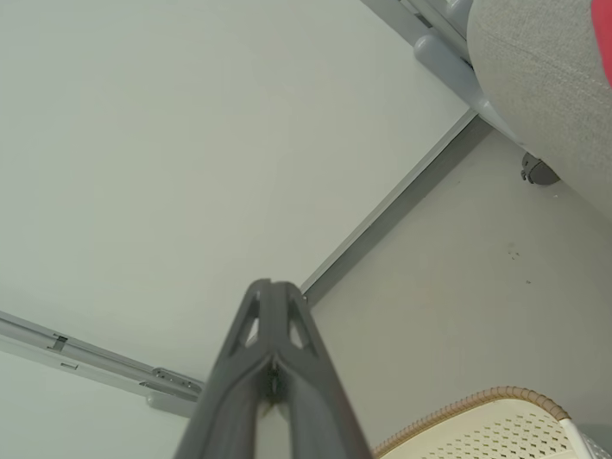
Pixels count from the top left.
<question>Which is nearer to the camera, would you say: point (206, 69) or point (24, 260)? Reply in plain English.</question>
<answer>When point (206, 69) and point (24, 260) are compared by distance to the camera, the closer is point (206, 69).</answer>
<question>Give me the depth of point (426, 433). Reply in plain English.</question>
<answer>Seen from the camera, point (426, 433) lies at a depth of 472 millimetres.</answer>
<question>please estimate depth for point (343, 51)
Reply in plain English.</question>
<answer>Point (343, 51) sits 714 millimetres from the camera.</answer>
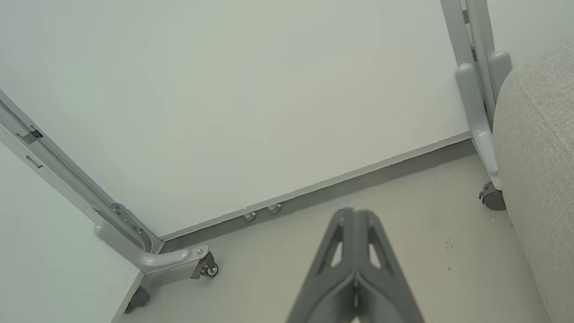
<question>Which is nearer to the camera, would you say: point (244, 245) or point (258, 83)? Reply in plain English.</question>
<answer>When point (244, 245) and point (258, 83) are compared by distance to the camera, the closer is point (258, 83).</answer>
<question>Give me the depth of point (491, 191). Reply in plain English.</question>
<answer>Seen from the camera, point (491, 191) lies at a depth of 672 millimetres.</answer>
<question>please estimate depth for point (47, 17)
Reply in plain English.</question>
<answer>Point (47, 17) sits 820 millimetres from the camera.</answer>
